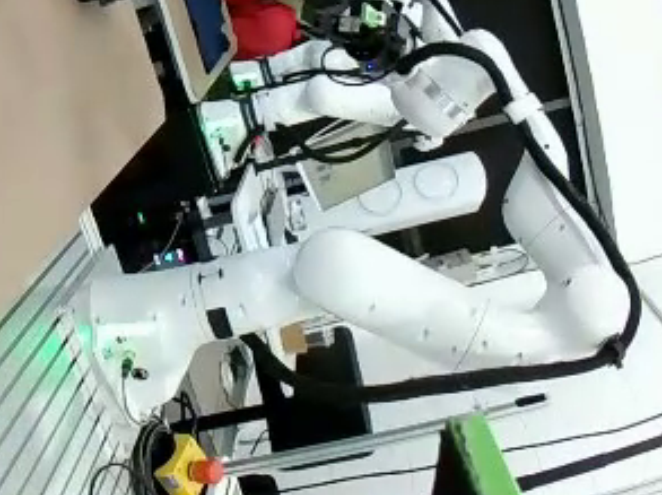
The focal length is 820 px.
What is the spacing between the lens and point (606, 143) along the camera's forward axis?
16.761ft

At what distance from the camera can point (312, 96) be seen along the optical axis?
2172 millimetres

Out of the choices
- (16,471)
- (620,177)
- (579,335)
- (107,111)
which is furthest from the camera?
(620,177)

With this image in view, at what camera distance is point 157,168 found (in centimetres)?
209.4

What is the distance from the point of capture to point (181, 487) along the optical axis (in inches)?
43.64

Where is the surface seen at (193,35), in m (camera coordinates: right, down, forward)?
(-0.371, -0.583, 2.170)

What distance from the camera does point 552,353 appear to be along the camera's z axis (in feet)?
3.38

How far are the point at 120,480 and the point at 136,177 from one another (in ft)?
4.04

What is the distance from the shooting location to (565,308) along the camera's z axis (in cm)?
103.1

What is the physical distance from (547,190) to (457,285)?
0.21m

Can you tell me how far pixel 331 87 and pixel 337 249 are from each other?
1250mm

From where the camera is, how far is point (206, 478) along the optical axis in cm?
113.1

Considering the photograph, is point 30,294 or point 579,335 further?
point 579,335

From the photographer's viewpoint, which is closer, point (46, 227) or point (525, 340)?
point (46, 227)

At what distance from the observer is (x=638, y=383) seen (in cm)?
413.5

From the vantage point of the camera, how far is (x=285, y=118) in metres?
2.20

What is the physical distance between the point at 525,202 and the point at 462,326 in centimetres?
22.6

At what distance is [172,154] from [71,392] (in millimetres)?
1202

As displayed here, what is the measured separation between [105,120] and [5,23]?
23.6cm

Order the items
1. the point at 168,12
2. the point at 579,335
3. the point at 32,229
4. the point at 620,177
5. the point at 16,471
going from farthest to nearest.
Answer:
the point at 620,177 → the point at 168,12 → the point at 579,335 → the point at 16,471 → the point at 32,229

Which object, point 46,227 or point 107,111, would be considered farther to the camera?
point 107,111

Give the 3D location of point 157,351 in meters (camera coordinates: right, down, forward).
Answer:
(-0.228, 0.139, 1.060)

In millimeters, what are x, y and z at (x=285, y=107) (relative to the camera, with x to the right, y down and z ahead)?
(-119, -378, 2188)
